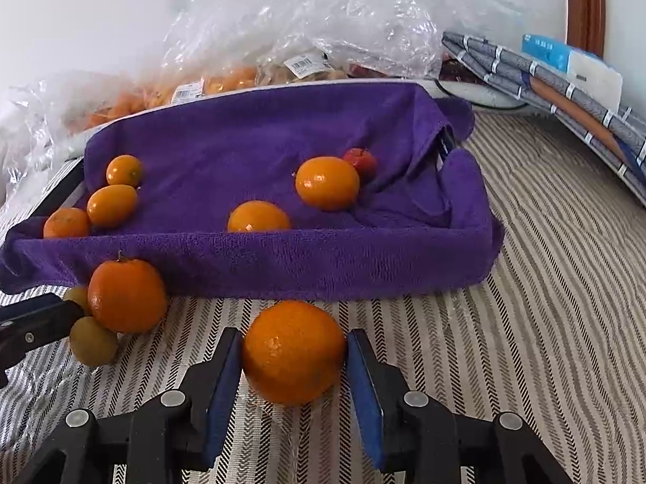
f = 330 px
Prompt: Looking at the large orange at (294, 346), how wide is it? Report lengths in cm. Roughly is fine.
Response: 4 cm

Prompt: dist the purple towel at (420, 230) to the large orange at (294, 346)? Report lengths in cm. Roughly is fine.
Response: 7 cm

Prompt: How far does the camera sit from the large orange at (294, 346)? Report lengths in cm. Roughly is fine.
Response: 11 cm

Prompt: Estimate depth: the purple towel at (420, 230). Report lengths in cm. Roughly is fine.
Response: 13 cm

